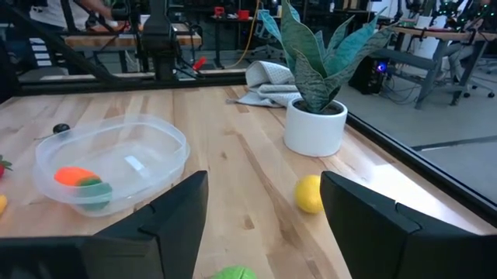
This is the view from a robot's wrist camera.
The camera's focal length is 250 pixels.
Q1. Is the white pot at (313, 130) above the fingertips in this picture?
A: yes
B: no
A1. A

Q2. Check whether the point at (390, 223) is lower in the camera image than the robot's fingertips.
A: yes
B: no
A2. A

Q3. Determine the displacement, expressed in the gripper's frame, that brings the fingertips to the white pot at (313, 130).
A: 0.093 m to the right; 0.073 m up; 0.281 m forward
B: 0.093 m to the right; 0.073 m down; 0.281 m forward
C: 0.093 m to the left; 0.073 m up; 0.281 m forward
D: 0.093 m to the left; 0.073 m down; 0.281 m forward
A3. B

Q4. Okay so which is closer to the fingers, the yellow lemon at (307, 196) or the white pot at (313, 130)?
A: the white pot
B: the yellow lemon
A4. B

